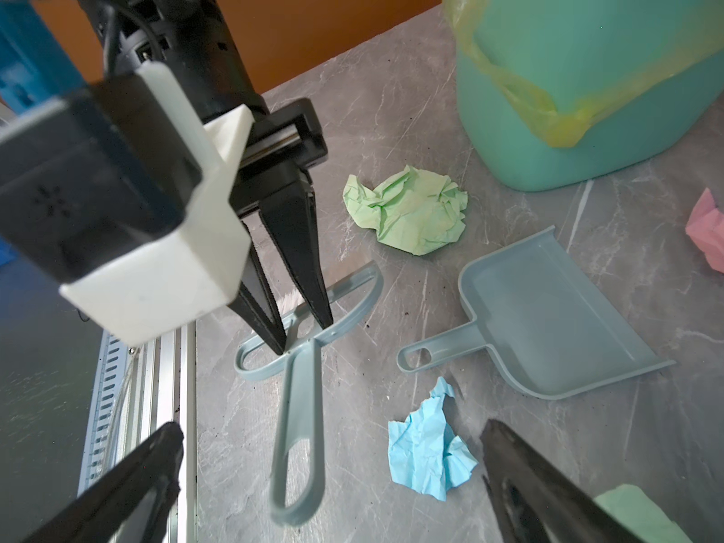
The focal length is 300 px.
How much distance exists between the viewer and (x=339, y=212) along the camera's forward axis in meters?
0.390

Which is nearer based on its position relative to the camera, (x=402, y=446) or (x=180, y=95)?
(x=180, y=95)

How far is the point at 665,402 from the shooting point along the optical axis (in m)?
0.250

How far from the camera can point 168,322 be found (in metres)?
0.067

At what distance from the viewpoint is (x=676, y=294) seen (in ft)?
0.910

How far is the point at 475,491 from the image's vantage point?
248 millimetres

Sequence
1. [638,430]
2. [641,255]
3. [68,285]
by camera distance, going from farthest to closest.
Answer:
[641,255] > [638,430] > [68,285]

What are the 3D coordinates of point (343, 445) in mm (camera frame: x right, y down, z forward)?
(-18, 145, 277)

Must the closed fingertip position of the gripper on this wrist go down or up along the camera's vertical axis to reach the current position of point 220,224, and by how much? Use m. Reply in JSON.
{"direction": "up", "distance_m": 0.058}

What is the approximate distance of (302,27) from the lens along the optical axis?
0.529 meters

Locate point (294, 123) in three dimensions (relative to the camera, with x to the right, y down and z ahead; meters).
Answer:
(-0.029, -0.058, 0.124)

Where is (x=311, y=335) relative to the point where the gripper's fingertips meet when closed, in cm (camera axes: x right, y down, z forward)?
(-1.7, -1.5, 7.2)

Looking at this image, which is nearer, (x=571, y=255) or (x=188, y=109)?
(x=188, y=109)

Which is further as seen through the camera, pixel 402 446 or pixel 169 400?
pixel 169 400

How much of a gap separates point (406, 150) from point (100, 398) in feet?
1.589

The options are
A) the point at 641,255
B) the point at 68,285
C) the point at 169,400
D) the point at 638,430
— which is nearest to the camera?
the point at 68,285

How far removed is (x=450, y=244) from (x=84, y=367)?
48.2cm

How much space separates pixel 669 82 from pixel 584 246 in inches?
4.98

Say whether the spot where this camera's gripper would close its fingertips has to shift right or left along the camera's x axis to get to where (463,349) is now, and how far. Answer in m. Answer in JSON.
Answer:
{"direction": "right", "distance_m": 0.096}

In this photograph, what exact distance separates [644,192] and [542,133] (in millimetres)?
146

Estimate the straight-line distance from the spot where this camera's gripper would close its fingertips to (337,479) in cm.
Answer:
21.0

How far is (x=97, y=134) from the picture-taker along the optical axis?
0.045 metres

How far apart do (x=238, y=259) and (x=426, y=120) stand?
41.4cm

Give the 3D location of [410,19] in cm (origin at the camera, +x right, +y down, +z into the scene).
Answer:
(8.2, -41.4, 53.4)

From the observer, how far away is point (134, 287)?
60 mm

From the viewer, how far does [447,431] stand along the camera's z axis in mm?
252

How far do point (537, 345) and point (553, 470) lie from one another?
229 millimetres
